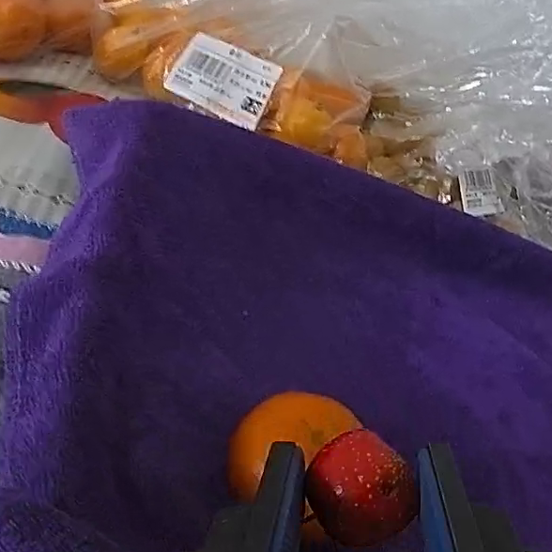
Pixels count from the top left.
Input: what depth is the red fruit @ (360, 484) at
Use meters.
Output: It's roughly 0.113 meters from the lens.
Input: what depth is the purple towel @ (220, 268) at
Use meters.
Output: It's roughly 0.208 meters from the lens.
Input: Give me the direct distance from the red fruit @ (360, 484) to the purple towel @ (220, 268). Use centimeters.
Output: approx 12.0 centimeters
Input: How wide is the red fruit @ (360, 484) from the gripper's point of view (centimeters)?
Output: My estimate is 2.2 centimeters.
